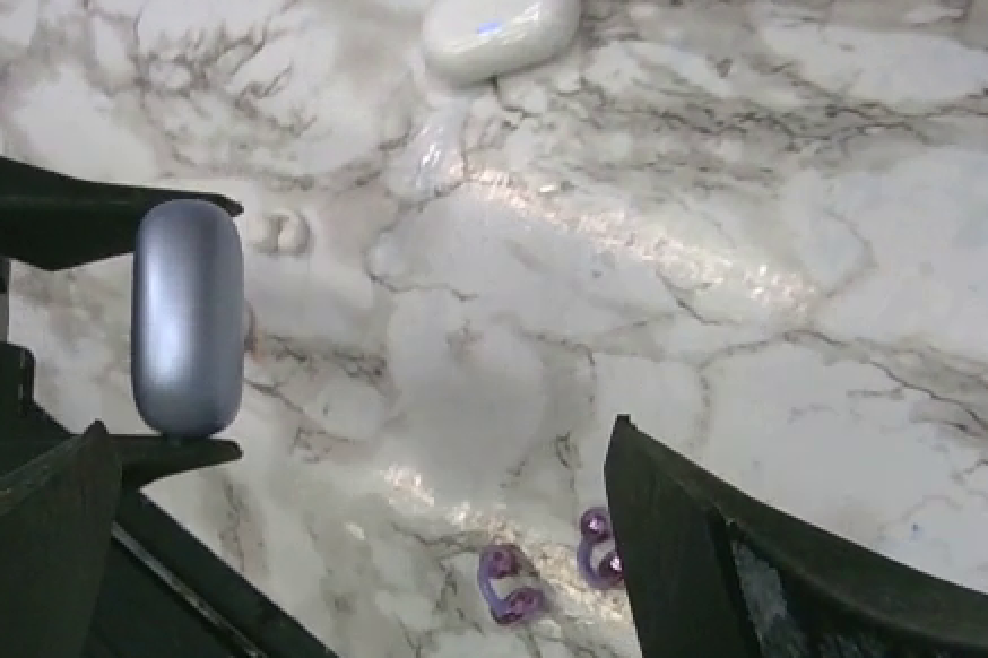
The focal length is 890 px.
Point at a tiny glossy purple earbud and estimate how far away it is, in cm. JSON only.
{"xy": [503, 561], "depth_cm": 33.0}
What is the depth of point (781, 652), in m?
0.082
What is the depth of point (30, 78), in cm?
52.5
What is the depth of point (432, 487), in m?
0.357
